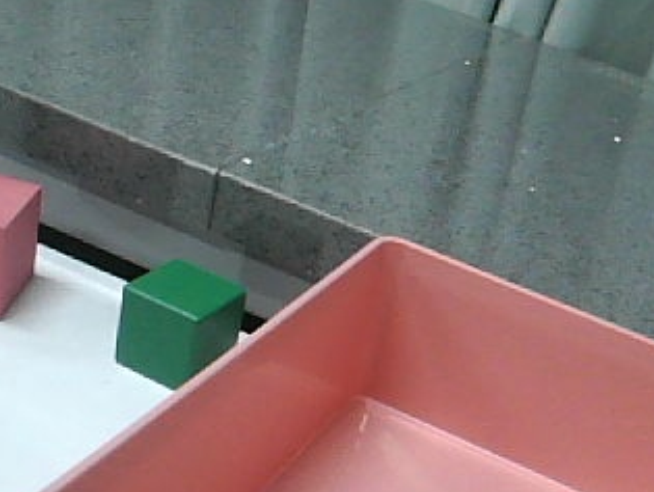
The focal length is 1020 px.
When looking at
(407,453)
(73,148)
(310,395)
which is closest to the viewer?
(310,395)

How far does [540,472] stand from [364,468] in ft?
0.338

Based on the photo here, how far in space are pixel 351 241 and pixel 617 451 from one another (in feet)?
0.610

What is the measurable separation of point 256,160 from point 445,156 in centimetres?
15.7

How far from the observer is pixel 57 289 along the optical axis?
0.636 metres

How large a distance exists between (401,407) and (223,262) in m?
0.141

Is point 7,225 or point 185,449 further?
point 7,225

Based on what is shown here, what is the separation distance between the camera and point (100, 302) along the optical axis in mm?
634

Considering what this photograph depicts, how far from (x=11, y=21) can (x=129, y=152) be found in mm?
201

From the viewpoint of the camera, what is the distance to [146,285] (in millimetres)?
565

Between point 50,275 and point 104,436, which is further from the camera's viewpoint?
point 50,275

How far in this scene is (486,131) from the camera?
79.5 cm

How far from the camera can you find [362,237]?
1.884 feet

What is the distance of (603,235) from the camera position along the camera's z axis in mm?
657

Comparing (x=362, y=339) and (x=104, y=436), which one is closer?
(x=104, y=436)

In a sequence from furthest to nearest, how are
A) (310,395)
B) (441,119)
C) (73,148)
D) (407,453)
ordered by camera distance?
(441,119) > (73,148) > (407,453) > (310,395)

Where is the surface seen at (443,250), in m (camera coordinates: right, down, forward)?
(0.066, 0.002, 0.574)

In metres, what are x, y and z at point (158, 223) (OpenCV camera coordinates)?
(-0.102, -0.013, 0.636)

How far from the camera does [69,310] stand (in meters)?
0.618

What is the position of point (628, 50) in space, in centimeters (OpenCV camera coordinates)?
(34.2, -22.2, 116.1)

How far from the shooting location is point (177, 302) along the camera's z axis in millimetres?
556

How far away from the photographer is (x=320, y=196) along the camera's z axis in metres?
0.603

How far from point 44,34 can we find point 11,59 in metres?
0.070
